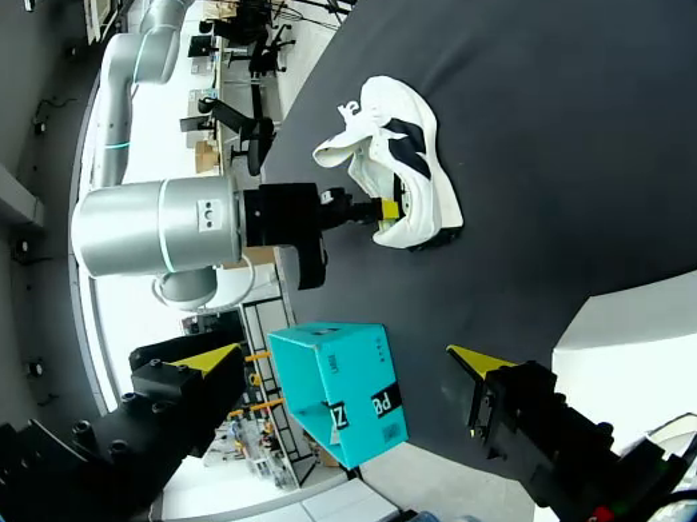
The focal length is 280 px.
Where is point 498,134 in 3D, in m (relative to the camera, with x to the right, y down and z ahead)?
(0.187, -0.153, 0.287)

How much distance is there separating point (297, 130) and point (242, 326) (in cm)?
231.2

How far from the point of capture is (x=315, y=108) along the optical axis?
0.665m

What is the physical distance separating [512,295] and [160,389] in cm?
36.3

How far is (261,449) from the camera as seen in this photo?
2791 mm

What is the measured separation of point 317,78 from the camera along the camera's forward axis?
633 millimetres

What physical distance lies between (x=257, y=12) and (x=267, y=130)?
2.343 metres

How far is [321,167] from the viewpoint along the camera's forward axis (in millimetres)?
690

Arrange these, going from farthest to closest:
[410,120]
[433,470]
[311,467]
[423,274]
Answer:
[311,467] > [433,470] > [423,274] > [410,120]

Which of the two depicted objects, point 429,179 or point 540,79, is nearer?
point 540,79

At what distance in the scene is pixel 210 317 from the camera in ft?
8.375

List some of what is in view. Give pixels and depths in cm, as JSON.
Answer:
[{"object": "shoe", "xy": [395, 164], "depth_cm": 33.8}]

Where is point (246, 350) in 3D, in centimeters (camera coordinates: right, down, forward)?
(-102.4, 91.5, 262.5)

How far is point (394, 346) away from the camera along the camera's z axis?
545 mm

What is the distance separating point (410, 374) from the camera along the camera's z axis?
0.513 metres

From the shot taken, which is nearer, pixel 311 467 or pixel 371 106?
pixel 371 106

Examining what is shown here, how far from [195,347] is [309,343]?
1956 mm

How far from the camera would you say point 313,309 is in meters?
0.885
